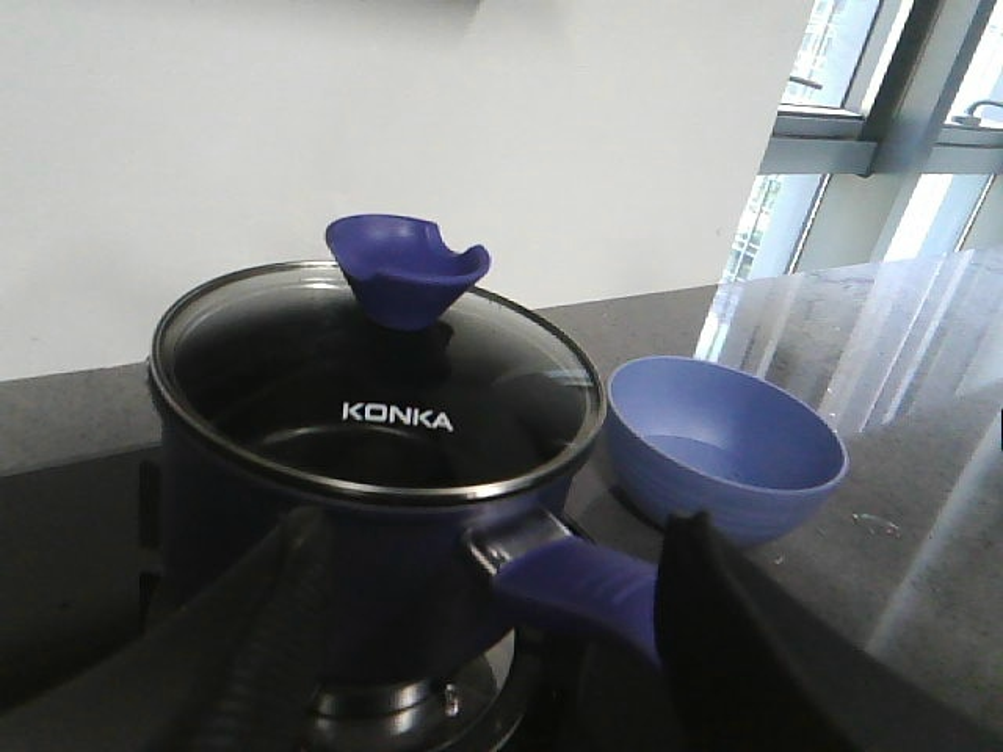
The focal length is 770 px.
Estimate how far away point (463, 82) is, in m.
0.573
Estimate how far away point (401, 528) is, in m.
0.234
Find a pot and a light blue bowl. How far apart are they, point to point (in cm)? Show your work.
Pot: pixel (436, 437), depth ≈ 24.6 cm
Light blue bowl: pixel (706, 434), depth ≈ 54.8 cm
Offset across the image ≈ 16.9 cm
Depth offset = 54.8 - 24.6 = 30.2 cm
Total distance = √(offset across the image² + depth offset²) = √(16.9² + 30.2²) = 34.6 cm
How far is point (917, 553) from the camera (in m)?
0.511
